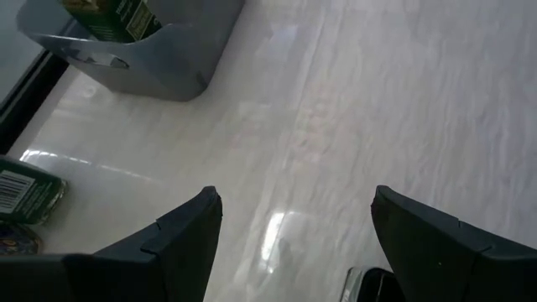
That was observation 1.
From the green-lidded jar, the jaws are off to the right as seen in the photo.
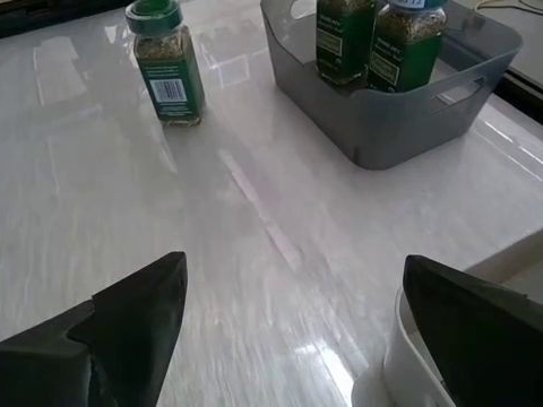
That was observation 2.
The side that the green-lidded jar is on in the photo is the left.
